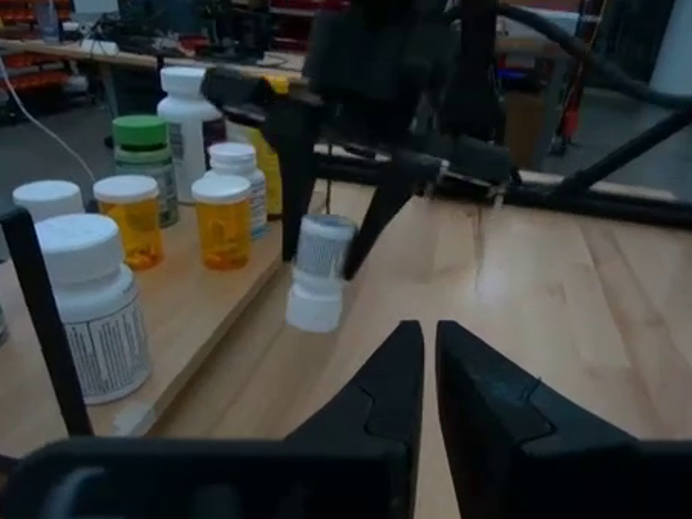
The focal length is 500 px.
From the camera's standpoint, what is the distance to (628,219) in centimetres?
68.5

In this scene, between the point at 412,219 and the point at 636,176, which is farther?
the point at 636,176

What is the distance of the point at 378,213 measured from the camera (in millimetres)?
285

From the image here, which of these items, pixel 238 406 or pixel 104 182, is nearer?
pixel 238 406

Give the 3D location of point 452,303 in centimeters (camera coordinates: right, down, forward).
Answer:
(10.3, 4.3, 47.2)

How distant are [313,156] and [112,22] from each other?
9.183 ft

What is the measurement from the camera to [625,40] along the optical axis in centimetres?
428.6

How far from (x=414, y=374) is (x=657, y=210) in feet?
2.472

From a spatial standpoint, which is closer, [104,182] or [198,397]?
[198,397]

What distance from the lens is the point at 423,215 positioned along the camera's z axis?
0.668m

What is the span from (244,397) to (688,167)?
372.2cm

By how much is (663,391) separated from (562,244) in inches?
10.47

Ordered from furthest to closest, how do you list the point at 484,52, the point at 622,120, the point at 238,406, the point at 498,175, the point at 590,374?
1. the point at 622,120
2. the point at 484,52
3. the point at 590,374
4. the point at 238,406
5. the point at 498,175

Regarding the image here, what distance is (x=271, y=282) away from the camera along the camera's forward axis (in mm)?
493

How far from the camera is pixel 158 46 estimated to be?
244.0 centimetres

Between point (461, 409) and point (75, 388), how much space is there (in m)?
0.190

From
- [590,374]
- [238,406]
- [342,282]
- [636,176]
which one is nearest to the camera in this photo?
[342,282]

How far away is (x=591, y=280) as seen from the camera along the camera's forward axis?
1.720 ft

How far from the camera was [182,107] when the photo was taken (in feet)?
1.627

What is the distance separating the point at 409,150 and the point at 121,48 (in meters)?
2.580

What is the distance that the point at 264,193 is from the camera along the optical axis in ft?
1.520

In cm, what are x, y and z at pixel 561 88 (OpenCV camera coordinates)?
(105.3, -84.0, 233.4)

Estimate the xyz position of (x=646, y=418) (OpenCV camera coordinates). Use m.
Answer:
(0.221, 0.117, 0.343)
